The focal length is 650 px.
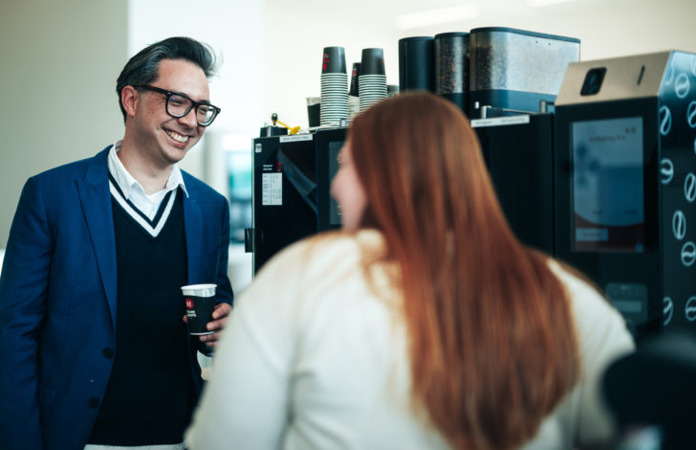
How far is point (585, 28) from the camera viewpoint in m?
6.85

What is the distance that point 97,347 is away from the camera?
5.54 feet

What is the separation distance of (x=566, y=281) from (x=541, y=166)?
60cm

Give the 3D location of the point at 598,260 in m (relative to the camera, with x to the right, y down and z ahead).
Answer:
(0.55, 0.08, 1.43)

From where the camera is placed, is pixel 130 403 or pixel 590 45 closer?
pixel 130 403

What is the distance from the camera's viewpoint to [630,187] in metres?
1.38

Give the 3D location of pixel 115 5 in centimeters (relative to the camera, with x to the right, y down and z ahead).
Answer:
(-135, -127, 376)

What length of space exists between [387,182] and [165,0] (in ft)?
11.5

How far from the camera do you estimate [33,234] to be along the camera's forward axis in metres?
1.68

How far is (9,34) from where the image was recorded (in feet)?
13.4

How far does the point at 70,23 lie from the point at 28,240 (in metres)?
2.68

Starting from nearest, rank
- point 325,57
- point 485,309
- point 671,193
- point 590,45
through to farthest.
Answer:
point 485,309, point 671,193, point 325,57, point 590,45

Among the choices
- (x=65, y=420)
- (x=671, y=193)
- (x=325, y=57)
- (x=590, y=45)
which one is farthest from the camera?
(x=590, y=45)

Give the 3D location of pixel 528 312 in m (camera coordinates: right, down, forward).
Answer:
(0.23, 0.11, 0.85)

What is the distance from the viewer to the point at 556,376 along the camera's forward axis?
87cm

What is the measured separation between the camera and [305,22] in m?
7.14

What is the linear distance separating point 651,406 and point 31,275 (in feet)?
4.95

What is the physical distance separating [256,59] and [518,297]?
3.93 meters

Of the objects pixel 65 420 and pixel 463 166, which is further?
pixel 65 420

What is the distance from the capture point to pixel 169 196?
1.91m

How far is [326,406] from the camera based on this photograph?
0.83m

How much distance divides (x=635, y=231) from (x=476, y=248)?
2.27 feet

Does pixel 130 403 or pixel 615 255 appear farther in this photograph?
pixel 130 403
